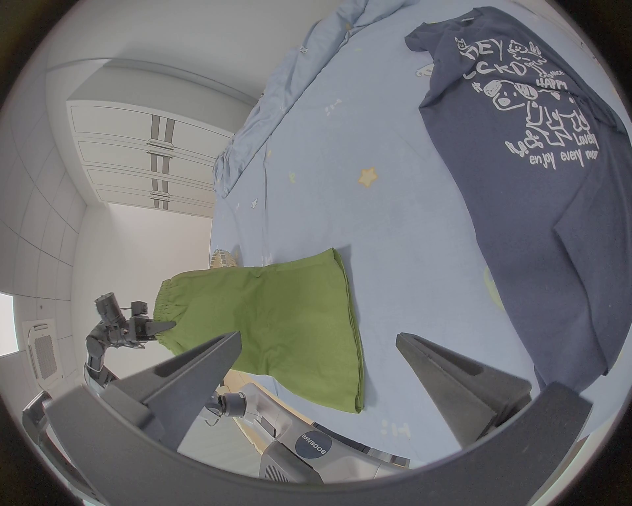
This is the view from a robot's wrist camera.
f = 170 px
Give me the depth of the spot at pixel (204, 149). Tell me briefly. About 1.135 m from the camera.
the spot at pixel (201, 309) further from lens than the spot at pixel (279, 253)
Answer yes or no. no
Please compute the straight-line distance between the spot at pixel (279, 253) and the spot at pixel (445, 153). Answer in a sentence. That's roughly 0.385 m.
Depth estimate for the spot at pixel (192, 253), please. Answer in a sentence. I'd say 3.031 m.
Estimate the distance between the camera and the spot at pixel (409, 282). Tell me briefly. About 0.193 m from the camera.
Judging from the image, how far is the spot at pixel (409, 282) from the spot at pixel (192, 253)? Answer in a sentence. It's about 3.870 m.
